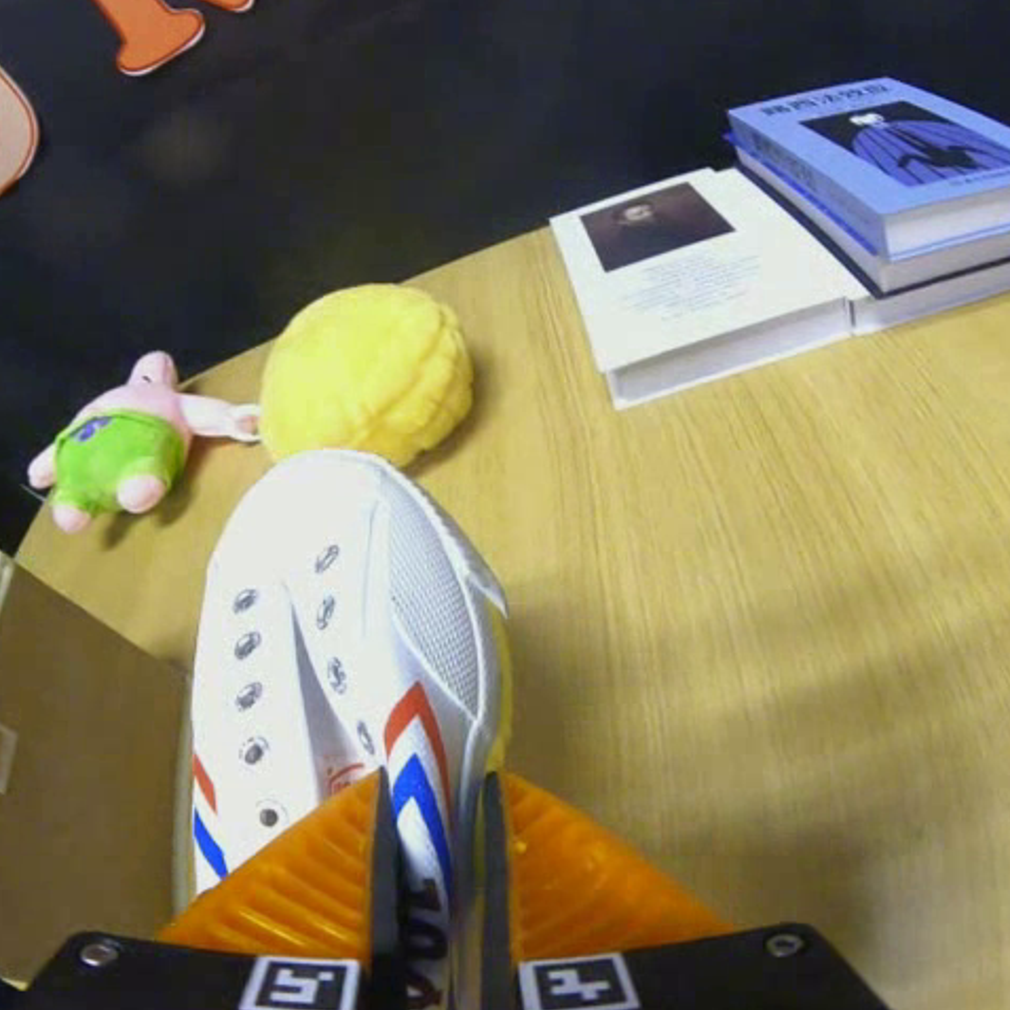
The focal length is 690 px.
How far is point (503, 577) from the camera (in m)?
0.378
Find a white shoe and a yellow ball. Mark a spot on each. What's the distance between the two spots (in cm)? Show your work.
White shoe: at (353, 618), depth ≈ 15.5 cm
Yellow ball: at (364, 389), depth ≈ 41.6 cm
Offset across the image ≈ 11.0 cm
Depth offset = 41.6 − 15.5 = 26.1 cm
Total distance = √(offset across the image² + depth offset²) = √(11.0² + 26.1²) = 28.3 cm
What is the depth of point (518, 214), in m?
0.714
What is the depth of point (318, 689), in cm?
15.6
